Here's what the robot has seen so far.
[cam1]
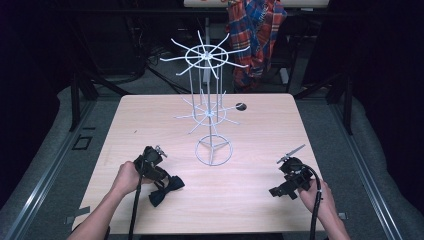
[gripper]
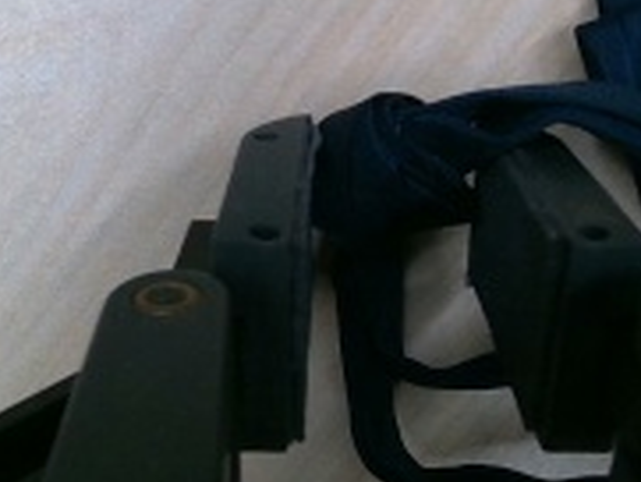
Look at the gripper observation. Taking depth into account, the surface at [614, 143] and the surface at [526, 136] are 1.2cm apart.
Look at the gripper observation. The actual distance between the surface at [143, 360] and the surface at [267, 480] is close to 5.9cm.
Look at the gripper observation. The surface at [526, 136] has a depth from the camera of 9.3cm.
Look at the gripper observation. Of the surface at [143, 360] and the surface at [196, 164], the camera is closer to the surface at [143, 360].
